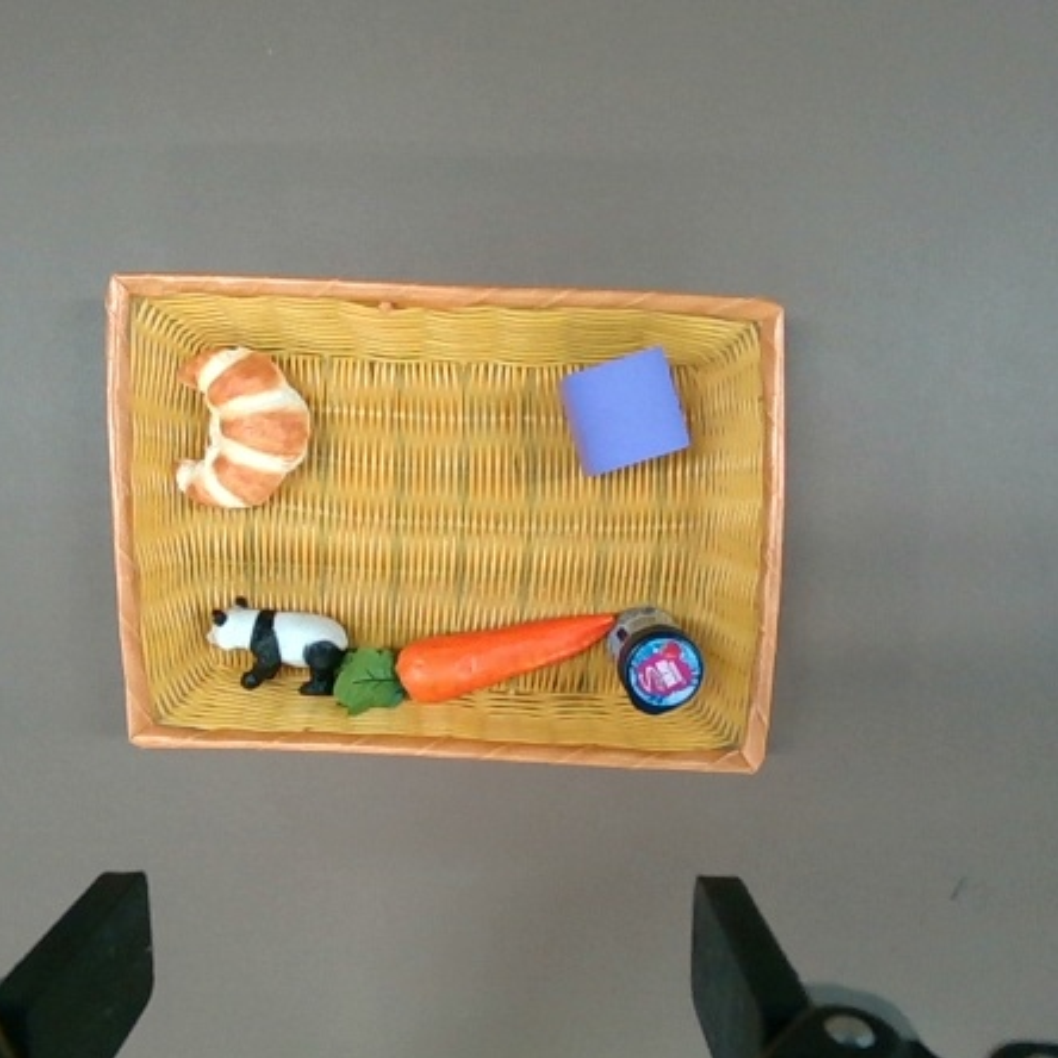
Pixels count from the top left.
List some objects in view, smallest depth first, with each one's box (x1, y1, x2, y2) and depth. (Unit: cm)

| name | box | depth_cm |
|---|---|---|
| croissant | [176, 348, 312, 508] | 55.7 |
| toy panda | [207, 598, 348, 696] | 59.0 |
| orange carrot | [396, 615, 615, 703] | 59.1 |
| yellow wicker basket | [107, 274, 784, 770] | 60.9 |

